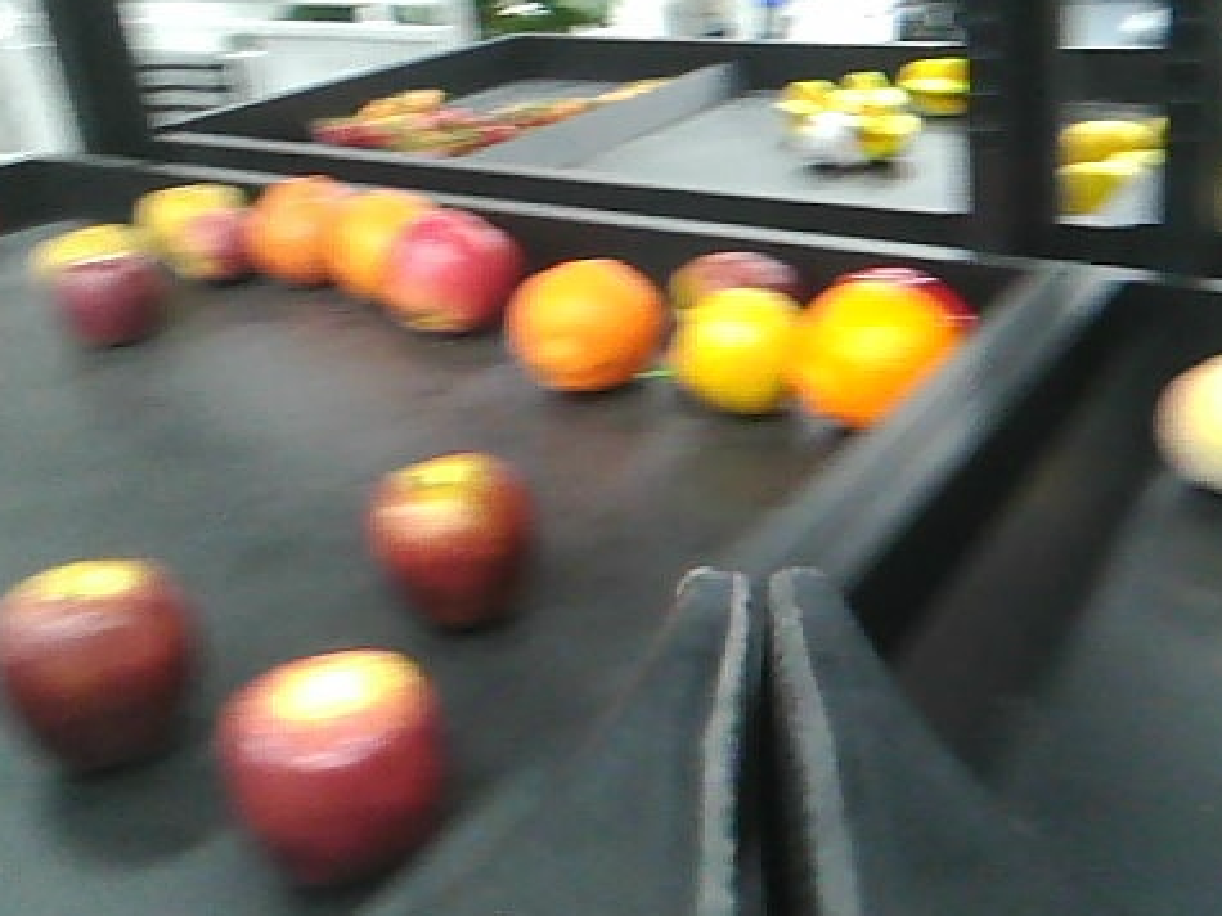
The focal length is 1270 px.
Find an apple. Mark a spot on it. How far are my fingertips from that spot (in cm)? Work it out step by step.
Where the fingertips would meet: pixel (756, 668), depth ≈ 12.0 cm
Apple: pixel (88, 644), depth ≈ 49.6 cm
Ahead = object depth - fingertip depth = 49.6 - 12.0 = 37.6 cm
Right of the fingertips ≈ -25.8 cm
Down from the fingertips ≈ 8.3 cm
Straight-line distance = sqrt(ahead^2 + right^2 + down^2) = sqrt(37.6^2 + (-25.8)^2 + 8.3^2) = 46.3 cm
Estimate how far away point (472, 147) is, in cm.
154.9
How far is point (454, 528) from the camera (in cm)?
57.3
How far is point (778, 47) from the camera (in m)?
1.80
